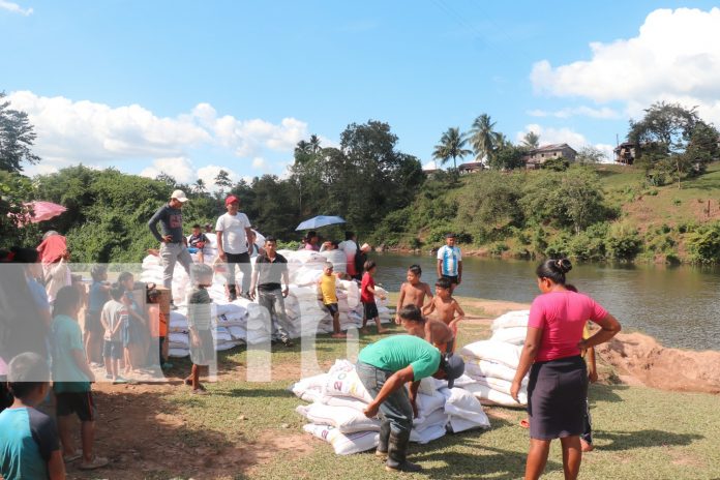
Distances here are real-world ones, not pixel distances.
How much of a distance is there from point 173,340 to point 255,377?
135 cm

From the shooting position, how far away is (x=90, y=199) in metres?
21.5

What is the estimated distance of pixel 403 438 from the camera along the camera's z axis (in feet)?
12.9

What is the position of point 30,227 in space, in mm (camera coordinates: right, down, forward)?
(-3398, -133, 5461)

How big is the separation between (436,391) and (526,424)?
95cm

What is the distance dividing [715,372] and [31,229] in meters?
9.02

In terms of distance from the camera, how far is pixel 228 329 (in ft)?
24.6

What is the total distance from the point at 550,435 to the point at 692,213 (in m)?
41.8

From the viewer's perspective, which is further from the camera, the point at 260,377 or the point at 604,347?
the point at 604,347

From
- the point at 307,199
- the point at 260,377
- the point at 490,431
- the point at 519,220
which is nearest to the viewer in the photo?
the point at 490,431

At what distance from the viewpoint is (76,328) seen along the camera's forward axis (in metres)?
3.84

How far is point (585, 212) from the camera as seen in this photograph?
137ft

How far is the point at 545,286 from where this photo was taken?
362cm

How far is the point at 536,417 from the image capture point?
336 cm

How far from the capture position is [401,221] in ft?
188

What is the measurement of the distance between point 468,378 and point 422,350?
1.75 meters

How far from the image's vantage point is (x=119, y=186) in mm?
20938

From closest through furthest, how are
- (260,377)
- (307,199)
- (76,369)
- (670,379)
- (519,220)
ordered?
(76,369)
(260,377)
(670,379)
(519,220)
(307,199)

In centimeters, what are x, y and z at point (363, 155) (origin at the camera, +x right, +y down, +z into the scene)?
(41, -960, 6028)

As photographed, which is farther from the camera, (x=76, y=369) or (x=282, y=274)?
(x=282, y=274)

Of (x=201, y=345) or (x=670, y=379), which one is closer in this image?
(x=201, y=345)

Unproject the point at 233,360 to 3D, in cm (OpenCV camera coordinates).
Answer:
(-167, 158, 696)

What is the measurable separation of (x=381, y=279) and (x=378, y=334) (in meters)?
16.8
